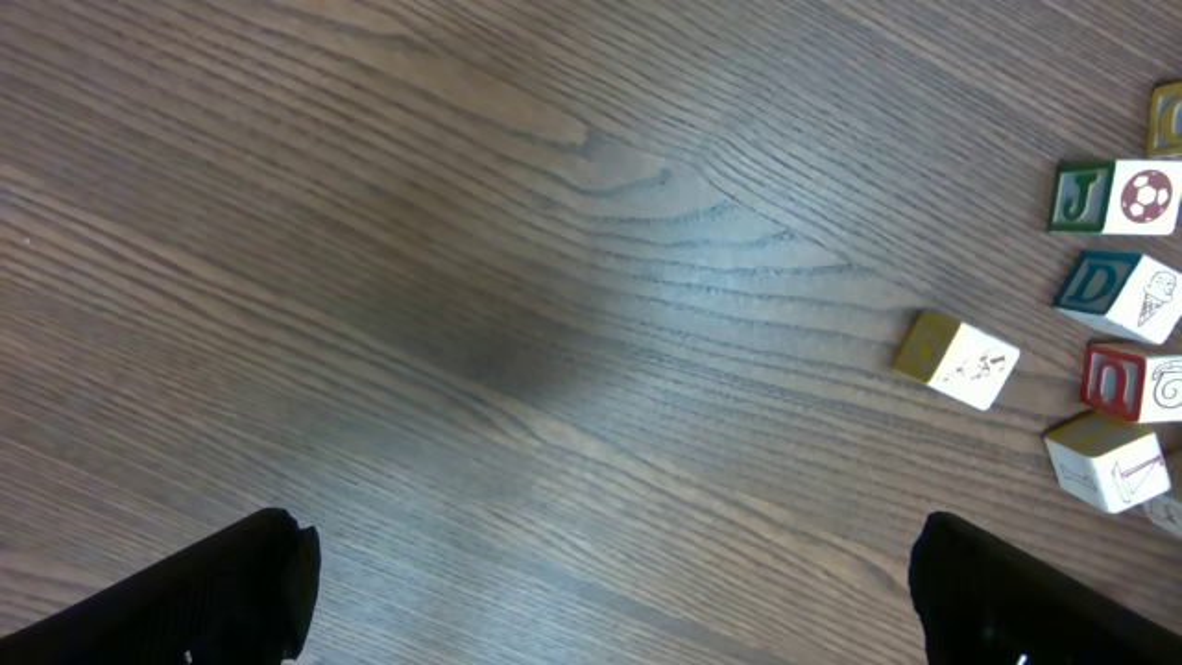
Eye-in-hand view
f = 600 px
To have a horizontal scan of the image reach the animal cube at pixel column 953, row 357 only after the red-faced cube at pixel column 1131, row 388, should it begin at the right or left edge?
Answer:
right
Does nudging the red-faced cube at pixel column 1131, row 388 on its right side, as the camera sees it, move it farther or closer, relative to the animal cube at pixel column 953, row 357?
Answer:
closer
